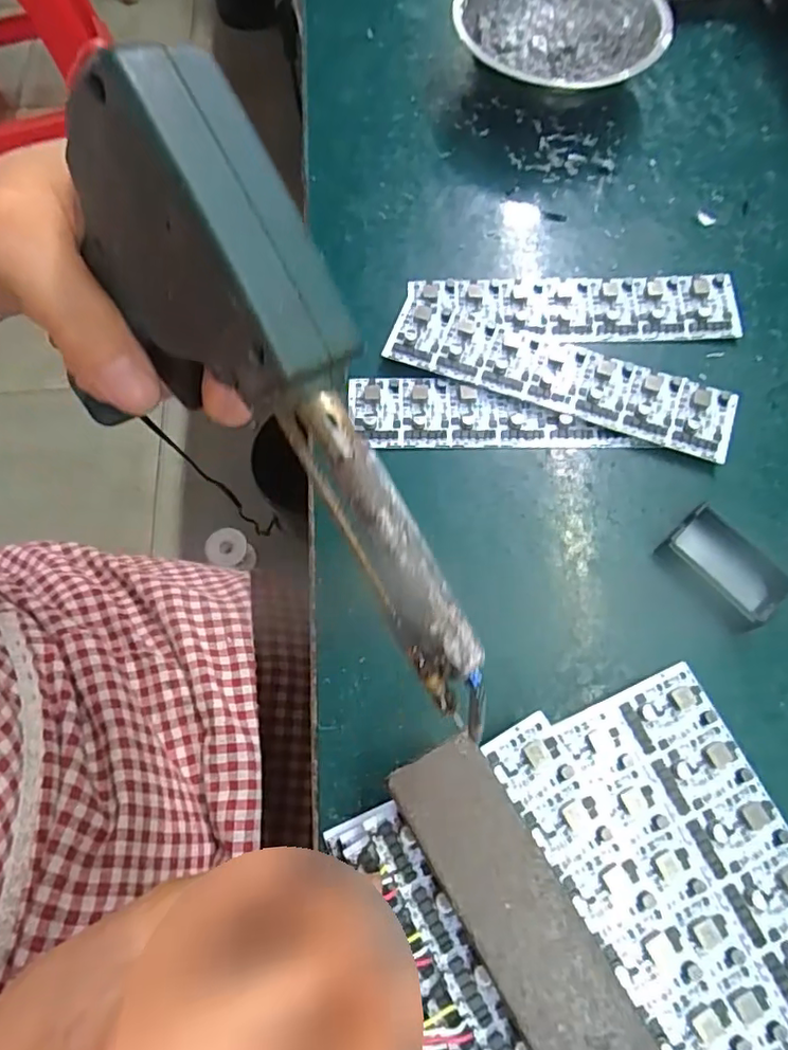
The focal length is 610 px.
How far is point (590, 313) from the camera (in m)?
0.33
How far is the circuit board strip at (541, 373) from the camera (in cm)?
31.2
